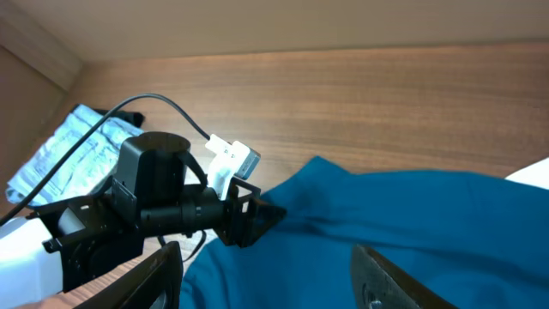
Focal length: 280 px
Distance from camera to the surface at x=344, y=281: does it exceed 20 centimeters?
yep
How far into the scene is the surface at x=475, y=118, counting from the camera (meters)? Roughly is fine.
Its depth is about 0.44 meters.
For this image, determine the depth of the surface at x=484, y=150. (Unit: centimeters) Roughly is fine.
I'd estimate 42 centimeters.
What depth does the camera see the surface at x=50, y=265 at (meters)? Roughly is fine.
Maybe 0.23 meters.
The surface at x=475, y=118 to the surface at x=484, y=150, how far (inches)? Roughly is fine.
I get 2 inches.
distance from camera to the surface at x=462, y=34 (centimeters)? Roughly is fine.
About 49 centimeters from the camera.
